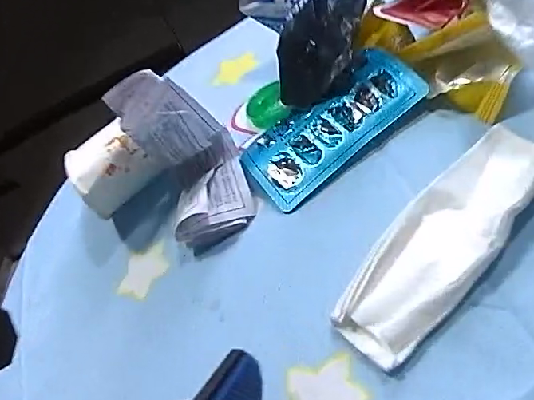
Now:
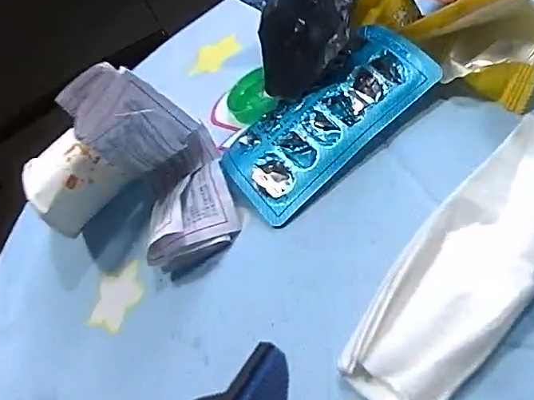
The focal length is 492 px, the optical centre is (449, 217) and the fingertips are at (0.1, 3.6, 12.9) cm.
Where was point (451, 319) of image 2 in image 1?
[422, 281]
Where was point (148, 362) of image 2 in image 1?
[169, 327]
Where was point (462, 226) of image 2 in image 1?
[436, 211]
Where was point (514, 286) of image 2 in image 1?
[472, 255]
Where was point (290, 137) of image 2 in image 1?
[301, 140]
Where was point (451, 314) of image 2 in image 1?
[422, 277]
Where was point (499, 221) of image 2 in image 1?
[466, 207]
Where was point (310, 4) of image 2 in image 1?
[320, 28]
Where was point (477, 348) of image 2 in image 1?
[442, 303]
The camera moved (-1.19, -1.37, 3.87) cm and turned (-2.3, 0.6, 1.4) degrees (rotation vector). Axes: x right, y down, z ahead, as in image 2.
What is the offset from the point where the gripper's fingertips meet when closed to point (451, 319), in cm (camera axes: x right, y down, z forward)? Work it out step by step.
Same point in image 1: (422, 281)
Lens distortion: small
Corrected for the turn = (422, 281) rotated by (2.3, -0.6, -1.4) degrees = (418, 262)
Parallax in y = 262 - 319 = -57 px
Pixels from centre = 262 - 217 = 45 px
Depth = (focal length × move down - pixels from centre × move ahead) / parallax = (492 × (-1.37) - 45 × 3.87) / (-57) = (-674.04 - 174.15) / (-57) = -848.19 / (-57) = 14.9 cm
Right of the camera = (x - centre x) × depth / focal length = (451 - 449) × 14.9 / 492 = 0.1 cm
Down from the camera = (y - centre y) × depth / focal length = (319 - 217) × 14.9 / 492 = 3.1 cm
From the fingertips = (right, down, depth) - fingertips = (0.1, 3.1, 14.9) - (0.1, 3.6, 12.9) = (0.0, -0.5, 2.0) cm
Is that point where the fingertips would close? no
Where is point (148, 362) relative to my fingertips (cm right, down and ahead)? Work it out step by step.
Same point in image 1: (169, 327)
Lens distortion: too large to triangulate
Depth ≈ 16.6 cm
Right of the camera ≈ -12.2 cm
Down from the camera ≈ 5.9 cm
From the fingertips = (right, down, depth) - fingertips = (-12.2, 5.9, 16.6) - (0.1, 3.6, 12.9) = (-12.3, 2.3, 3.7) cm
Is that point where the fingertips would close? no
